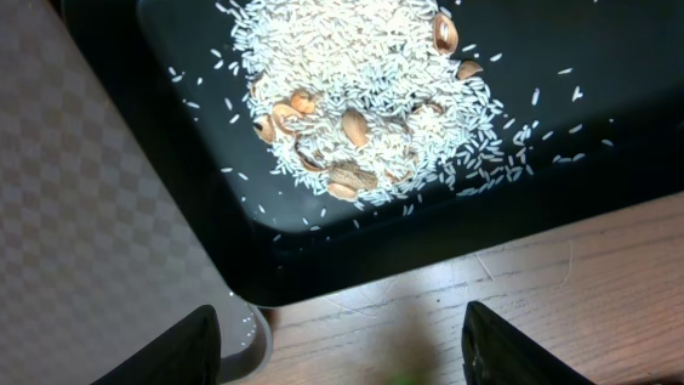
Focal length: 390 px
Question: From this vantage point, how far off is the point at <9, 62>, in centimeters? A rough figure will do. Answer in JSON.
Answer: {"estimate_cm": 21}

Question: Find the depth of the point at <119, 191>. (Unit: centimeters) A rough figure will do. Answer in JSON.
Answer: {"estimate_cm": 24}

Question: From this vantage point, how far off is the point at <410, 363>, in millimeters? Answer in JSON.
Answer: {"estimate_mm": 288}

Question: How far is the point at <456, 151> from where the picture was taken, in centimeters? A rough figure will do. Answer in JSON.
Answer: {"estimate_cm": 22}

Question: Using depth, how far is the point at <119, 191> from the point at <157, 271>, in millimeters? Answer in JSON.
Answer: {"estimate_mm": 62}

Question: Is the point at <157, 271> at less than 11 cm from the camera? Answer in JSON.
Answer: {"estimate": false}

